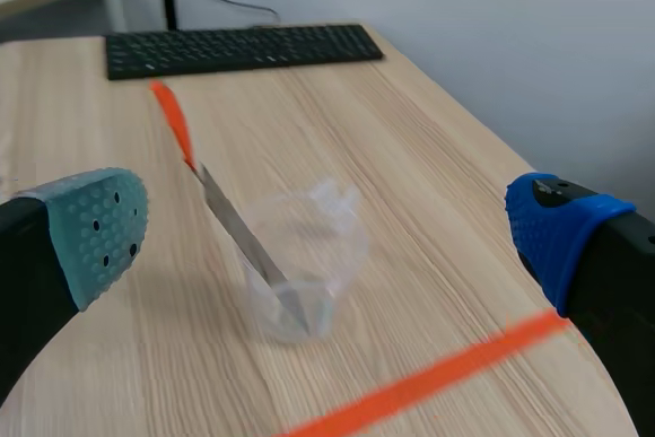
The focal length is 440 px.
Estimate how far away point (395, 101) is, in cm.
65.1
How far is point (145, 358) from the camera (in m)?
0.320
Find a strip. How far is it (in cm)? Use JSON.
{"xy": [418, 389], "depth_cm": 33.1}
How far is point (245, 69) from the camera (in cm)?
65.8
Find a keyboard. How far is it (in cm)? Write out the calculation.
Location: (243, 47)
Edge pixels: (106, 57), (371, 38)
Size in pixels = √((371 − 106)² + (57 − 38)²) = 266 px
Physical size ≈ 41.2 cm
Distance = focal length × physical size / size in pixels = 440 × 41.2 / 266 = 68.2 cm
